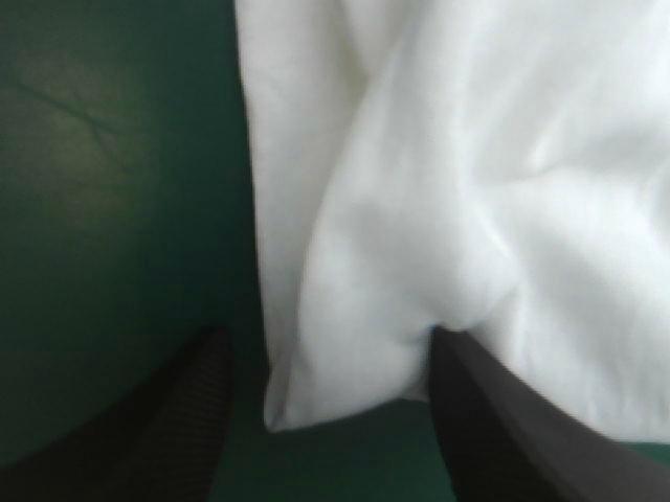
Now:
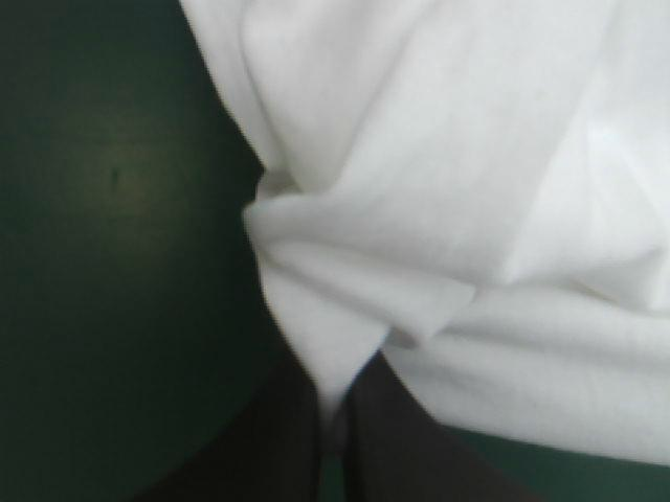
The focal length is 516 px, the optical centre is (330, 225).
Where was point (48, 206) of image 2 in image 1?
out of view
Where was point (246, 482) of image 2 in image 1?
on the gripper
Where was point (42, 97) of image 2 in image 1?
out of view
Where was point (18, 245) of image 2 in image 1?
out of view
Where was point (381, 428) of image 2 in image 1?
on the gripper
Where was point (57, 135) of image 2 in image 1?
out of view
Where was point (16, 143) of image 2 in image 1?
out of view
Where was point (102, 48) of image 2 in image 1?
out of view
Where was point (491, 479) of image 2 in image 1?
on the gripper
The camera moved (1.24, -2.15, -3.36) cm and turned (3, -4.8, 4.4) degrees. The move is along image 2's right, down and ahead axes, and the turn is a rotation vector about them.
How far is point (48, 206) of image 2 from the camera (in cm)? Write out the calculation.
Match in image 1: out of view, so can't triangulate
Estimated depth ~ 13.5 cm
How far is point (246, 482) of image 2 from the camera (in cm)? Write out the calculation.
Match in image 1: it moves with the camera, so can't triangulate
Estimated depth ~ 6.2 cm
